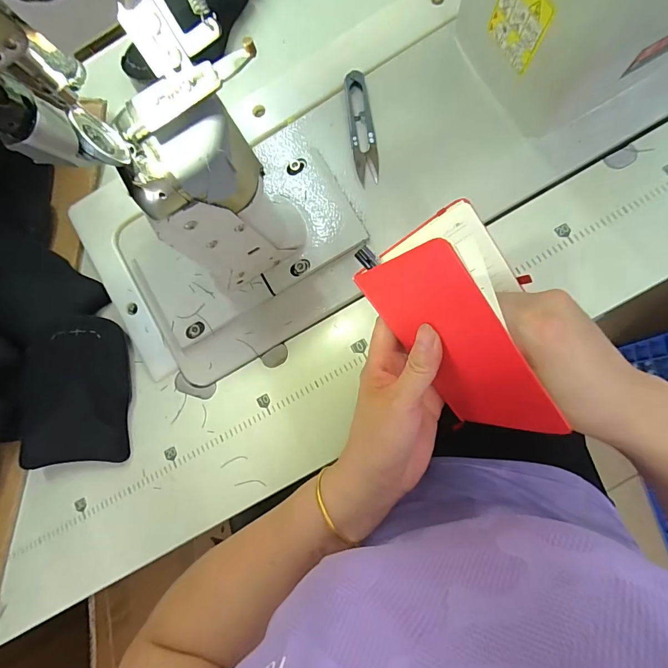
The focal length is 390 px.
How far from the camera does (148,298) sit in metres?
0.375

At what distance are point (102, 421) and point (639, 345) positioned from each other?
950 mm

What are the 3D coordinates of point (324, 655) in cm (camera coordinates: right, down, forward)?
(-0.4, 14.2, 17.3)

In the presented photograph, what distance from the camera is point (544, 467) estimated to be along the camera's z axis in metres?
0.393

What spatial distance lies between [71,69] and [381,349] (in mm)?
227

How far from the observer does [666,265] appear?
314mm

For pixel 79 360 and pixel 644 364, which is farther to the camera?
pixel 644 364

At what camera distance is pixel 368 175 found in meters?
0.359

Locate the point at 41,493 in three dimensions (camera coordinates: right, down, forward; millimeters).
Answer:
(-280, 152, 375)

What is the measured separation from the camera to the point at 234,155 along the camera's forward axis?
0.679ft

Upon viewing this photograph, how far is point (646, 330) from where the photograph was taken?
1003mm

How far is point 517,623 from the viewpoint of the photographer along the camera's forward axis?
6.68 inches

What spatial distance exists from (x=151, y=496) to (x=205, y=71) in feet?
1.117

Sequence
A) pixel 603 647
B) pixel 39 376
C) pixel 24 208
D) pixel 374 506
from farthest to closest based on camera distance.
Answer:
pixel 24 208 → pixel 39 376 → pixel 374 506 → pixel 603 647

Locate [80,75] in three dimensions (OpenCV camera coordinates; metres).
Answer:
(-0.109, -0.111, 0.169)

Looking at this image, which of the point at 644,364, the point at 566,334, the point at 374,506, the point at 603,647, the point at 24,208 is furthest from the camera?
the point at 644,364

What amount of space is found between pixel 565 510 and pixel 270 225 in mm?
365

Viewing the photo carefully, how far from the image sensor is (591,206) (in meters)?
0.335

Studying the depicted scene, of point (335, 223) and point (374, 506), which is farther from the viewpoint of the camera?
point (335, 223)

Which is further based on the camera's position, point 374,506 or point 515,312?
point 374,506

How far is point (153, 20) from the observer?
0.557ft

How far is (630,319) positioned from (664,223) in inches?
33.79

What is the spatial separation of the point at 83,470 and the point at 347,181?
1.205ft
